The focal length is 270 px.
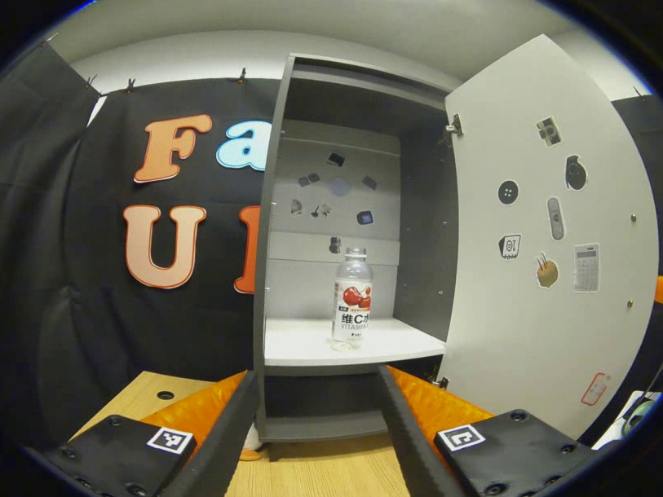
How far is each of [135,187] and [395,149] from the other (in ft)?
2.907

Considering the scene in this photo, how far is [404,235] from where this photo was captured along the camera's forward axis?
0.689 m

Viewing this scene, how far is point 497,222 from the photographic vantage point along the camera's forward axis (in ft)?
1.146

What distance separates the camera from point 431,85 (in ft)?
1.456

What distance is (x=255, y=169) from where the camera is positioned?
81.2 centimetres

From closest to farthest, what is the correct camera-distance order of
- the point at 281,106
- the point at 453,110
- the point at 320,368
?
the point at 281,106 < the point at 453,110 < the point at 320,368

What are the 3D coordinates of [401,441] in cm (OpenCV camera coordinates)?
(3.2, 9.2, 7.9)

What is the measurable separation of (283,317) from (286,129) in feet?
1.932

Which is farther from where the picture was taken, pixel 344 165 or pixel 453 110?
pixel 344 165

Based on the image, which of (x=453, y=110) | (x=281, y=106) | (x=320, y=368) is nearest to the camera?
(x=281, y=106)

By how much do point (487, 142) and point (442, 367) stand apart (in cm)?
47.3

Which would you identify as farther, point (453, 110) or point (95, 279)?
point (95, 279)

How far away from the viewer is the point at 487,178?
0.371m

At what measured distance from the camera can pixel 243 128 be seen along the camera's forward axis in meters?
0.812

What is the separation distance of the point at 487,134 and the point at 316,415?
0.699 meters

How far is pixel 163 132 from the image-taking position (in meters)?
0.728

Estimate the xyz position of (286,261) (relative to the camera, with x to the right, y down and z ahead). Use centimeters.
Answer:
(-11.3, 3.6, 65.1)

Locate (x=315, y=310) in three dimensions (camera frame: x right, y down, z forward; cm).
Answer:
(-4.2, 18.4, 66.7)

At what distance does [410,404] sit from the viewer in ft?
0.325

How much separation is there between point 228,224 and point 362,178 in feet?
1.443

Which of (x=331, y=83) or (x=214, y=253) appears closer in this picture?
(x=331, y=83)

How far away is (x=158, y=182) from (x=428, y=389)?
95.3 centimetres

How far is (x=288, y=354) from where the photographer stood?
0.378 metres
